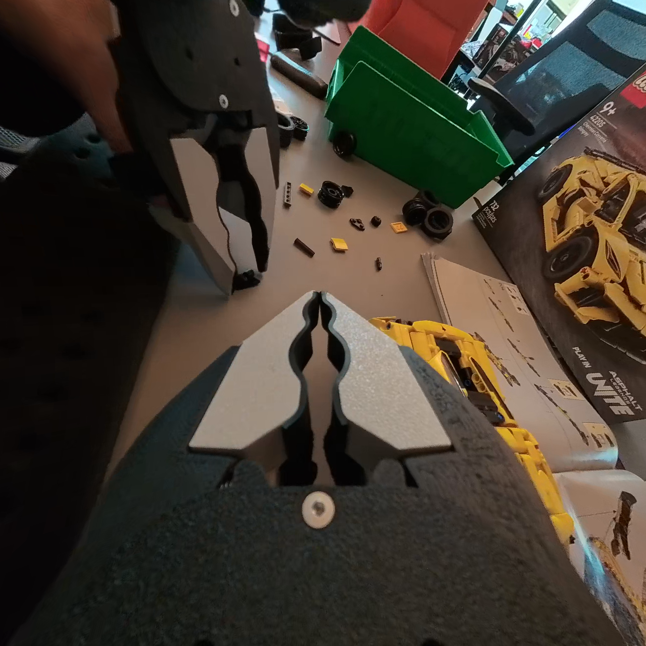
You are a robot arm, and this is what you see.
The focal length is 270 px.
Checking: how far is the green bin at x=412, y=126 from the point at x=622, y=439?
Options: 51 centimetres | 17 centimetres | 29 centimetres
51 centimetres

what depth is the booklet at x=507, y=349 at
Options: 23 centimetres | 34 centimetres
34 centimetres

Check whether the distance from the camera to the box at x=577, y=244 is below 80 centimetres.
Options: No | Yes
Yes

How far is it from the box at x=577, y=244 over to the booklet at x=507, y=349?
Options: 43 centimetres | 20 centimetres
20 centimetres

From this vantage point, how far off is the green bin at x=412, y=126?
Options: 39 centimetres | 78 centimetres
39 centimetres

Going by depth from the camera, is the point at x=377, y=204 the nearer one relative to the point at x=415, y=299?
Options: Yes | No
No

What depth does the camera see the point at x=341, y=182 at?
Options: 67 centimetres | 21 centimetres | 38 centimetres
38 centimetres

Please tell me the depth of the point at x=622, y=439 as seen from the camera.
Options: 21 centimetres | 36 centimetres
36 centimetres

